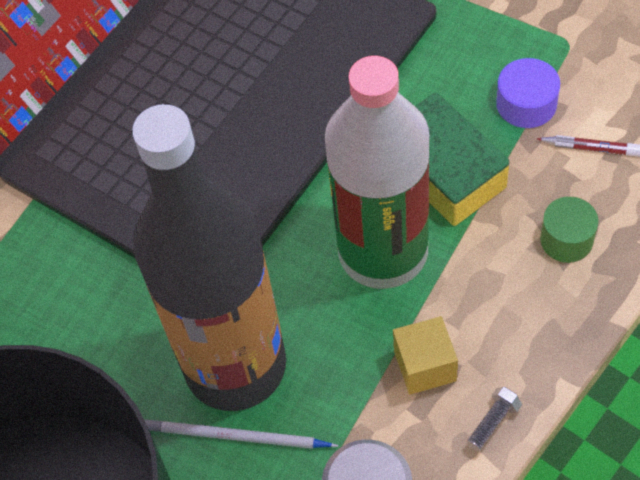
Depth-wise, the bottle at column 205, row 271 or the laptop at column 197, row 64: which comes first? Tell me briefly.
The bottle is nearer the lens.
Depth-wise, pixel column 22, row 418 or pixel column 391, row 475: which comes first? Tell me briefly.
Pixel column 391, row 475 is nearer the lens.
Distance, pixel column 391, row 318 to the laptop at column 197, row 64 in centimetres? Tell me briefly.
Close to 27.8 cm.
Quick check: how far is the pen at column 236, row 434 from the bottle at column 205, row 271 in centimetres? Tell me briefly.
Around 19.3 cm.
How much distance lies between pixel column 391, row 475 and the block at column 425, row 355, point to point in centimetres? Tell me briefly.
Around 15.5 cm.
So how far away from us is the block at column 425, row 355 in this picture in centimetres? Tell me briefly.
Close to 88.0 cm.
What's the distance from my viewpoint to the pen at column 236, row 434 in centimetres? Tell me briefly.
89.1 cm.
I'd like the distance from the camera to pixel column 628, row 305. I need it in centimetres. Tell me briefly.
Around 92.9 cm.
